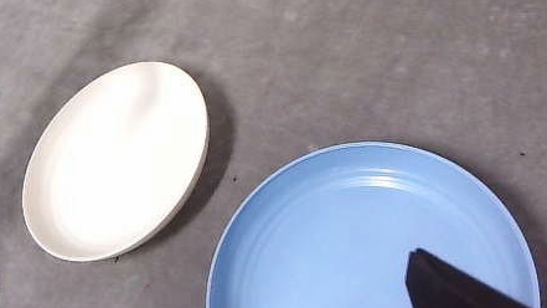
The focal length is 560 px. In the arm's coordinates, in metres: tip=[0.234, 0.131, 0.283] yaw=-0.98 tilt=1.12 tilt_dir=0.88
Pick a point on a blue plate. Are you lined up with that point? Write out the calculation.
Blue plate: at (371, 291)
Spot straight below the gripper: below the image
Offset right in the image ≈ -0.020 m
Offset up in the image ≈ 0.090 m
Image right, in the arm's axes = (cos(yaw), sin(yaw)) = (cos(-0.98), sin(-0.98)) = (0.557, -0.830)
Image up, in the arm's axes = (-sin(yaw), cos(yaw)) = (0.830, 0.557)
Move = offset right × image right + offset up × image up = -0.020 × (0.557, -0.830) + 0.090 × (0.830, 0.557) = (0.064, 0.067) m
Target = tip + move = (0.234, 0.131) + (0.064, 0.067) = (0.298, 0.198) m
Length of the move = √(0.064² + 0.067²) = 0.093 m
Lined up (within 0.02 m)? 0.093 ≥ 0.02, so no
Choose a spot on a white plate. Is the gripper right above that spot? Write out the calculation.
White plate: at (118, 160)
Spot straight below the gripper: below the image
Offset right in the image ≈ -0.226 m
Offset up in the image ≈ 0.254 m
Image right, in the arm's axes = (cos(yaw), sin(yaw)) = (cos(-0.98), sin(-0.98)) = (0.557, -0.830)
Image up, in the arm's axes = (-sin(yaw), cos(yaw)) = (0.830, 0.557)
Move = offset right × image right + offset up × image up = -0.226 × (0.557, -0.830) + 0.254 × (0.830, 0.557) = (0.085, 0.329) m
Target = tip + move = (0.234, 0.131) + (0.085, 0.329) = (0.319, 0.460) m
Length of the move = √(0.085² + 0.329²) = 0.340 m
Lined up (within 0.02 m)? 0.340 ≥ 0.02, so no
